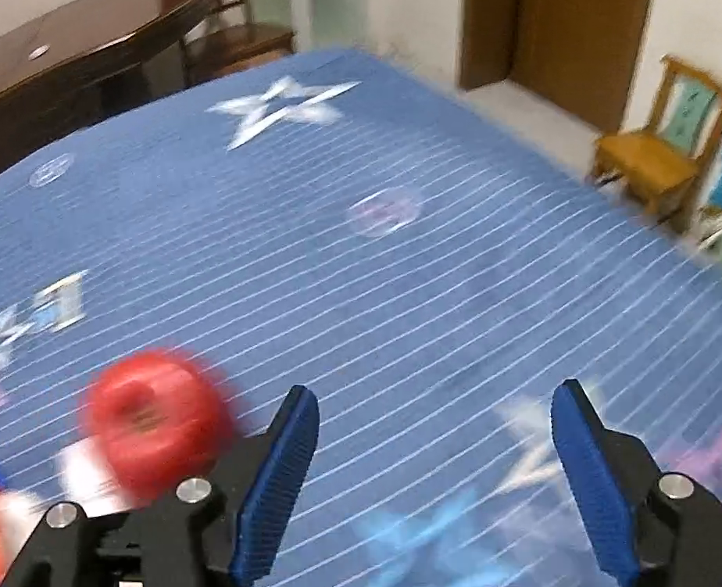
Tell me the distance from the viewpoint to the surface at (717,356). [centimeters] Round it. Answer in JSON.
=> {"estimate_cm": 23}
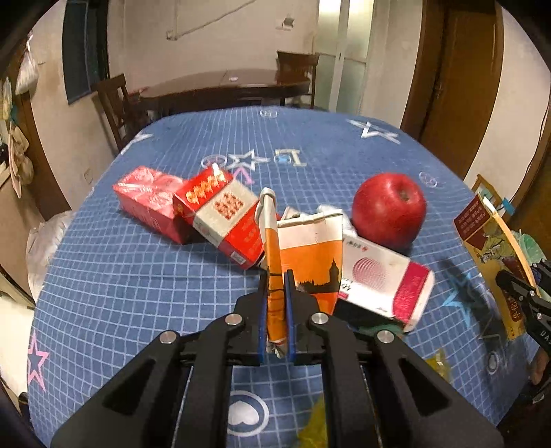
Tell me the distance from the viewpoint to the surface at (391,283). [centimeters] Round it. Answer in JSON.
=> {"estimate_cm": 14}
